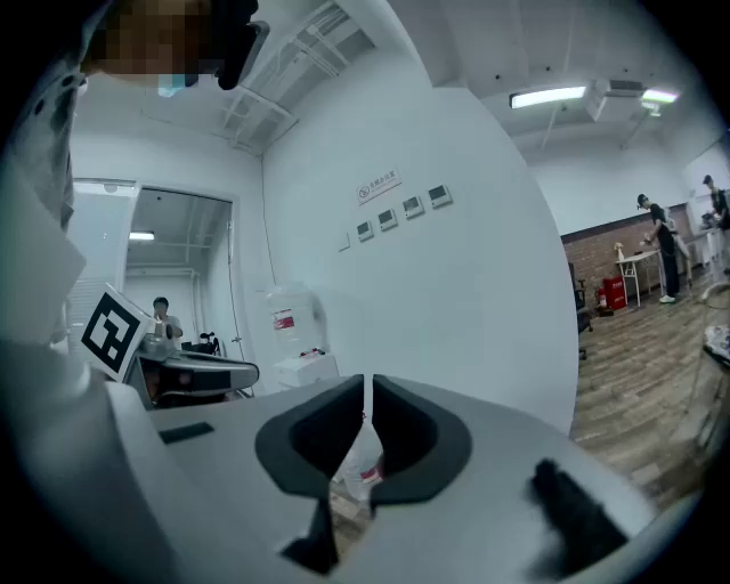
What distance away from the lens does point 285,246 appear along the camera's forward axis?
1286 millimetres

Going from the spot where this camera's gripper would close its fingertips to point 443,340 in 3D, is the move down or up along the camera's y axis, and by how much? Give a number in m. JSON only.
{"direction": "down", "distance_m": 0.156}

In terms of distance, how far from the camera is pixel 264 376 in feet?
4.11

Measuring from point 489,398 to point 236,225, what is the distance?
2.23 metres

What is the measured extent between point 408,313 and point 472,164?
0.71 meters

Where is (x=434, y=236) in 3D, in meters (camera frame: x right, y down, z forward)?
(0.280, -0.233, 0.685)

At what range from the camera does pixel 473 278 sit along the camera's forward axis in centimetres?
60.9

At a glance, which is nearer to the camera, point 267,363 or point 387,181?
point 387,181

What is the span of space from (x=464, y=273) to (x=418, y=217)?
1.042 feet

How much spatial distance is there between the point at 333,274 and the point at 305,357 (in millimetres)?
517

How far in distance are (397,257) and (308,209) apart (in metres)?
0.78

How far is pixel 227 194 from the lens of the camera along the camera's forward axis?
4.374 feet

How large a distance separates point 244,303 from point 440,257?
152.1cm

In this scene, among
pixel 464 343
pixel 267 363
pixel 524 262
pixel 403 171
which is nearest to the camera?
pixel 524 262

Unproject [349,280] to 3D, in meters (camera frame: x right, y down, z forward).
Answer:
(-0.101, -0.063, 0.942)

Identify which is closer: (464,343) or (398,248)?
(464,343)

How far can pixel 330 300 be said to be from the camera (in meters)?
1.03

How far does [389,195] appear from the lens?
2.575 ft

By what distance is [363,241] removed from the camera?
0.88m

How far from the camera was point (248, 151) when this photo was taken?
1524 mm

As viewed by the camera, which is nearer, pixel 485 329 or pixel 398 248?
pixel 485 329

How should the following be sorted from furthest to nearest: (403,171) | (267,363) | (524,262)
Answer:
(267,363) → (403,171) → (524,262)

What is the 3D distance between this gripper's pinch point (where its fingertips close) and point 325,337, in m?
1.03

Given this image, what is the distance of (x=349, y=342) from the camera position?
96.3cm

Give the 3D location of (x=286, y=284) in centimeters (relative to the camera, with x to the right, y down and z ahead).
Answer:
(-45.9, -3.8, 91.9)

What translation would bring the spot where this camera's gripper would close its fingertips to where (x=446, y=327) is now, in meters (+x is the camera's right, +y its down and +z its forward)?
(0.335, 0.100, 0.568)

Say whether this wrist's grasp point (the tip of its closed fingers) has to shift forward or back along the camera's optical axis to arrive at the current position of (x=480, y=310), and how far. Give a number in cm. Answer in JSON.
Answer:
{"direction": "forward", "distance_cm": 49.2}
